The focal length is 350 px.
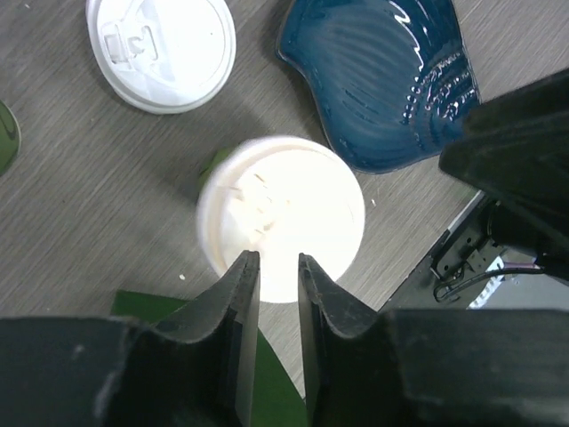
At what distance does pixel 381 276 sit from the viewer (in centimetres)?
36.1

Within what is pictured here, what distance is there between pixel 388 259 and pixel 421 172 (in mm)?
94

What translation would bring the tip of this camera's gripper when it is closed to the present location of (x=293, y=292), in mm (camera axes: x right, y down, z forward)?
(8, 22, 33)

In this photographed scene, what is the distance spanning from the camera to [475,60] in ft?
1.10

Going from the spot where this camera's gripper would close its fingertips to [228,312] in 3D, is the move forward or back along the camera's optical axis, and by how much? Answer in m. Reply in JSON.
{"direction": "back", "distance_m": 0.067}

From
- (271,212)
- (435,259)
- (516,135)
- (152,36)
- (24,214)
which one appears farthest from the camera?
(435,259)

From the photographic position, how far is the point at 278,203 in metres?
0.17

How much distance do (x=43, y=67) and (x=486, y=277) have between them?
465 mm

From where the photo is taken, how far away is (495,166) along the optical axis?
13.0 centimetres

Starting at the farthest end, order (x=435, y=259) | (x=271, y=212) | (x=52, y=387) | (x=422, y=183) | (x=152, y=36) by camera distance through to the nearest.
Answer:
(x=435, y=259)
(x=422, y=183)
(x=152, y=36)
(x=271, y=212)
(x=52, y=387)

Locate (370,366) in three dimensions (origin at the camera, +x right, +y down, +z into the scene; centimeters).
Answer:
(1.0, 1.8, 4.1)

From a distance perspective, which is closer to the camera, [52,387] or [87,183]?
[52,387]

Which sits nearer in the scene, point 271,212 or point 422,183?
point 271,212

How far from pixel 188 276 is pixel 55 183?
11.6cm

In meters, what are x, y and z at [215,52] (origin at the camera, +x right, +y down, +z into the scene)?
(-0.045, -0.106, 0.224)

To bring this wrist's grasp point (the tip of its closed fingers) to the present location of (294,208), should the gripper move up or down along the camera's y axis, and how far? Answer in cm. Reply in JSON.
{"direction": "up", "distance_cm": 2.2}

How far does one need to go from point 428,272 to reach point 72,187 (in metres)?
0.35

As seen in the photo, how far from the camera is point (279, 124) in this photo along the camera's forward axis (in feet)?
0.92

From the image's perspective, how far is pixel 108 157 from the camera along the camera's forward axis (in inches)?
9.51

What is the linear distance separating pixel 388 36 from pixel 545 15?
0.20 meters

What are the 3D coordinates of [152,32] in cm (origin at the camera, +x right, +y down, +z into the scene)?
(-7.9, -10.9, 20.7)

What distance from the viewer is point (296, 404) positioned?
7.94 inches

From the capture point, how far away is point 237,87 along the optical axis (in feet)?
0.86

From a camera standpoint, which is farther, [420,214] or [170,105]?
[420,214]

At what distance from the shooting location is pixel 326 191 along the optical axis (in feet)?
0.57

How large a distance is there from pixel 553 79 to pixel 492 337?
144 millimetres

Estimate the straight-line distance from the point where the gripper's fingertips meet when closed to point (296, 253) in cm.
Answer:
2.7
